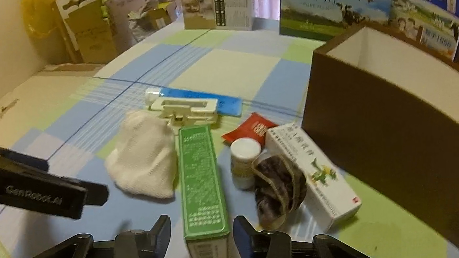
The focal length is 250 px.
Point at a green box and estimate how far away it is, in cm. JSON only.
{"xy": [204, 214], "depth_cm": 14.4}
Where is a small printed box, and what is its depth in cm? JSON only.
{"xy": [222, 2], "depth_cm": 51.2}
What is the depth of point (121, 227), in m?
0.225
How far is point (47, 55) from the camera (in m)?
1.309
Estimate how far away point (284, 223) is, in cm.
21.1
